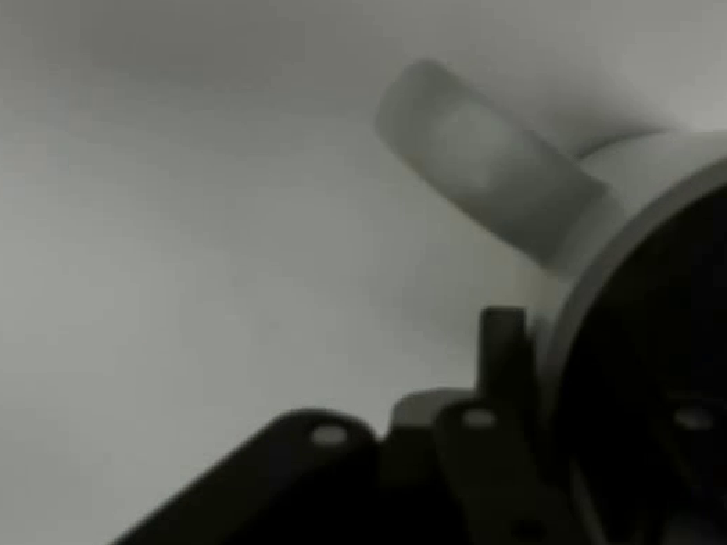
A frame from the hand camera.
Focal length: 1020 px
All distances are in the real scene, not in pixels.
How much is the distance from the point at (97,531) to the point at (236,218)? Answer: Just about 103 millimeters.
In three-dimensional space, how far apart are the point at (211,76) and the point at (46,430)? Answer: I'd say 113 millimeters.
Distance of the point at (236,218) from the lens? Answer: The point at (236,218) sits about 277 millimeters away.
Estimate the distance between the camera and the point at (211,76). Answer: It's roughly 269 millimeters from the lens.
Tell me if the point at (79,368) is nearer to the camera than 500 millimeters. (Y/N) Answer: Y
Find the distance between the point at (97,531) and the camera. Answer: 299 millimeters.
